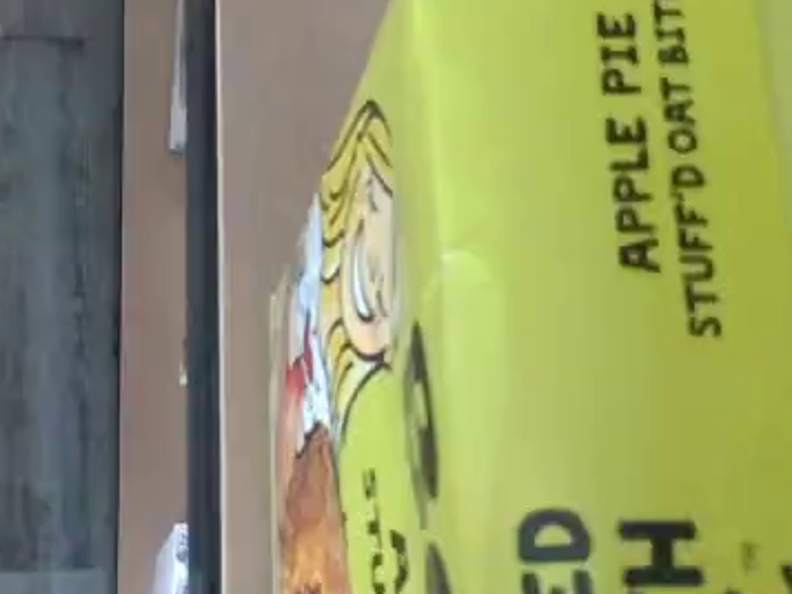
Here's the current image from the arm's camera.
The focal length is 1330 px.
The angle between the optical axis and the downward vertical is 21°.
